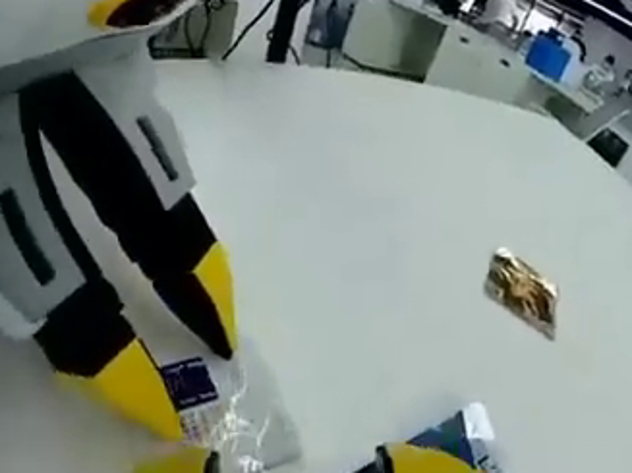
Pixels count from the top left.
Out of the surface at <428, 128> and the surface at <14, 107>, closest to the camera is the surface at <14, 107>.
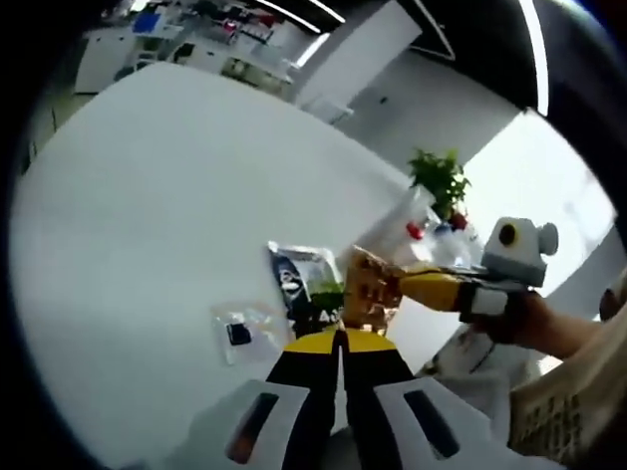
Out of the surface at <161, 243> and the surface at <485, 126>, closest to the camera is the surface at <161, 243>.
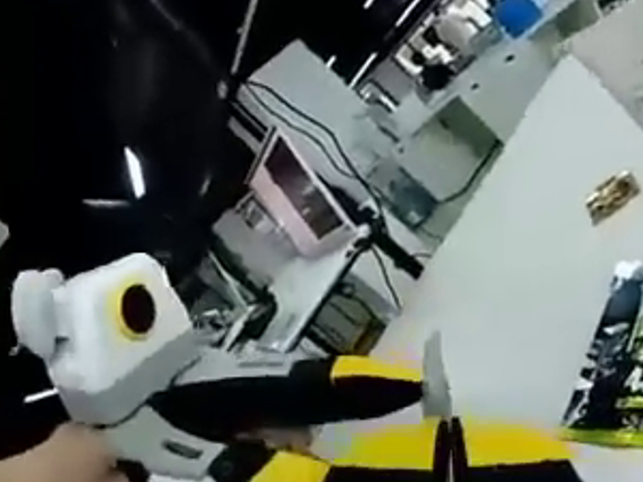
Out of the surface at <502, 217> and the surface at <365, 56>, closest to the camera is the surface at <502, 217>.
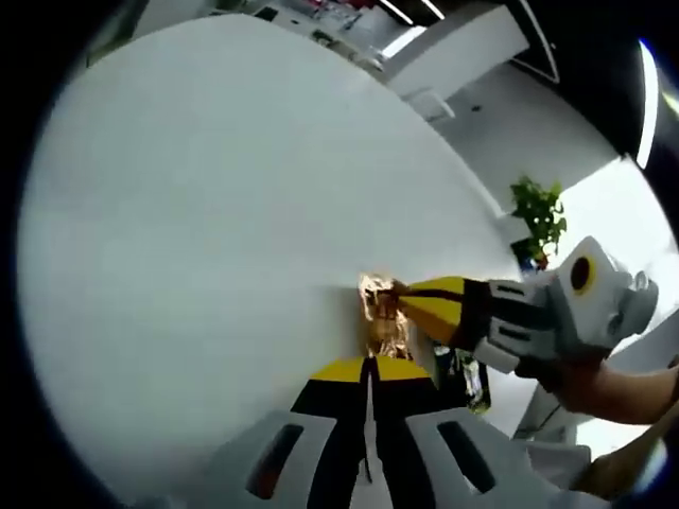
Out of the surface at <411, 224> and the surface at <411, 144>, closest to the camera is the surface at <411, 224>.
